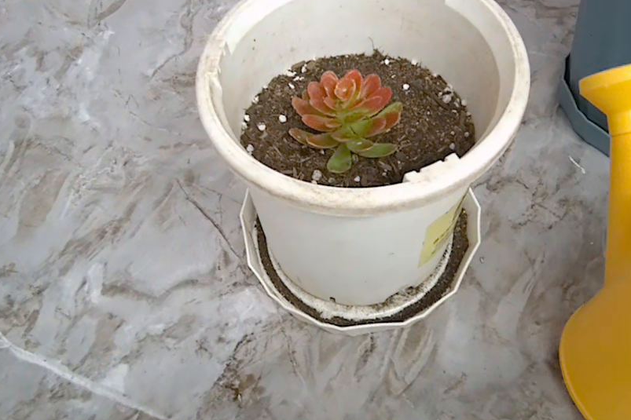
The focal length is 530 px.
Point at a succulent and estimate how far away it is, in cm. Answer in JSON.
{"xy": [344, 107], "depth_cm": 29.1}
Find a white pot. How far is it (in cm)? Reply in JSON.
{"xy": [354, 241], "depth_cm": 27.1}
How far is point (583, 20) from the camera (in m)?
0.36
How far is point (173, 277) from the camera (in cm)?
37.5
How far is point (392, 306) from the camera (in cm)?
34.5
